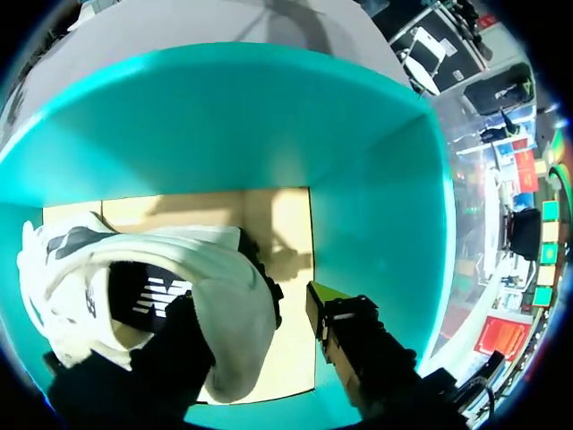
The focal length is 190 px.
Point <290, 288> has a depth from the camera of 17 cm.
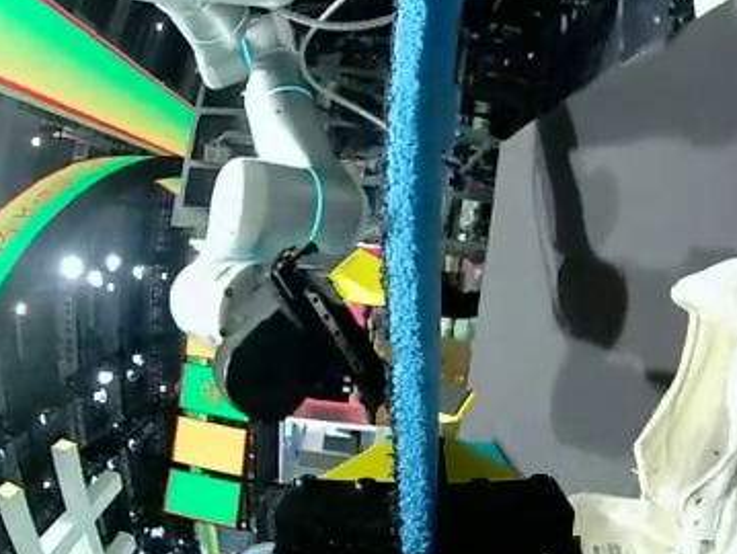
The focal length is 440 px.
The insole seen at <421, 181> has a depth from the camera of 6 cm.
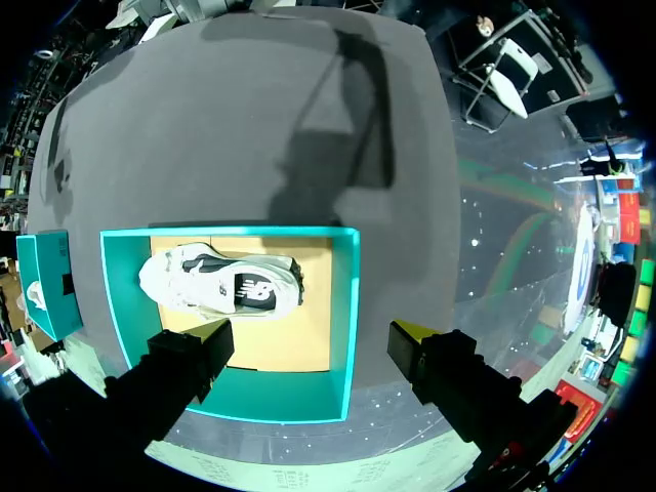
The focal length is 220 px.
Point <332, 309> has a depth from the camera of 36 cm.
